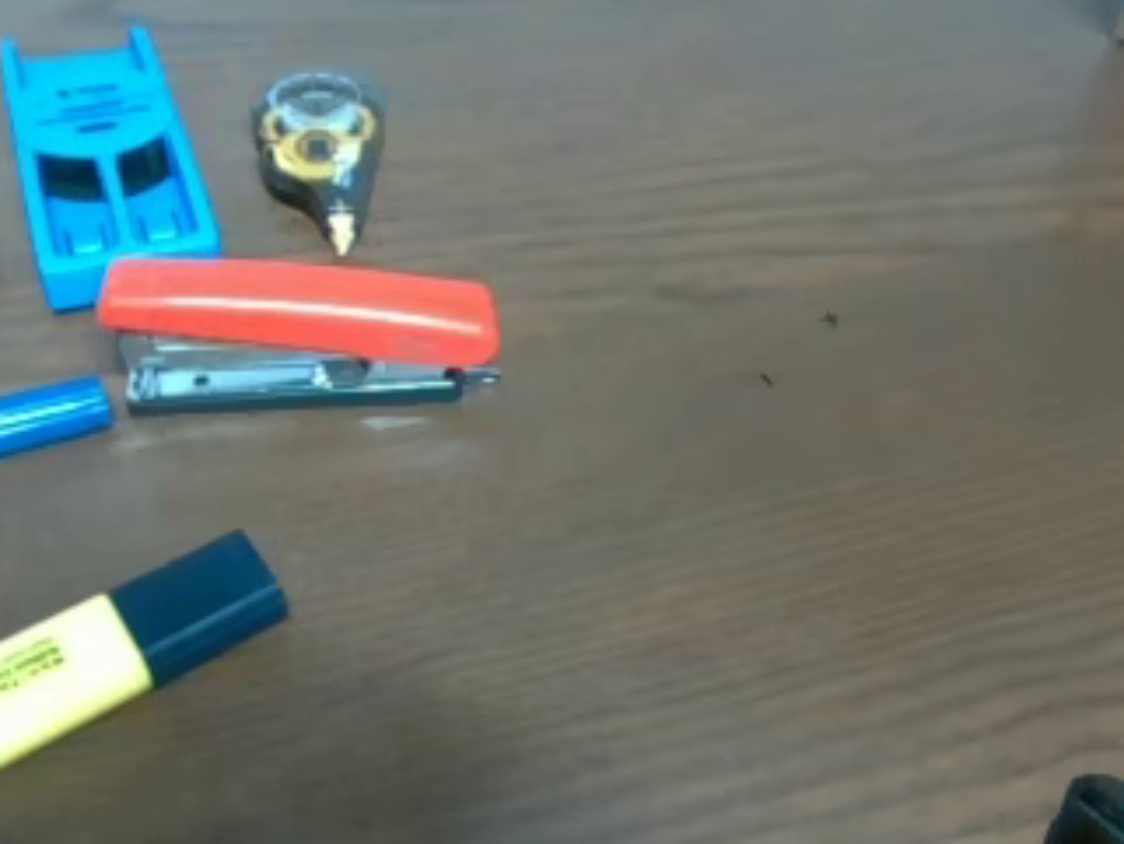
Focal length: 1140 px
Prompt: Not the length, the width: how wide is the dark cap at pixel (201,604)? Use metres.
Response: 0.022

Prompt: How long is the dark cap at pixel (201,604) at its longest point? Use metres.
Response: 0.032

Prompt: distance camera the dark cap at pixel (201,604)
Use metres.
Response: 0.252

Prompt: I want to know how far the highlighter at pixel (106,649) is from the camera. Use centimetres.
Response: 24.2

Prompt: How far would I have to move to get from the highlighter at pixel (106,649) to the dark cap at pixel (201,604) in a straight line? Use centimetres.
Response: 2.2

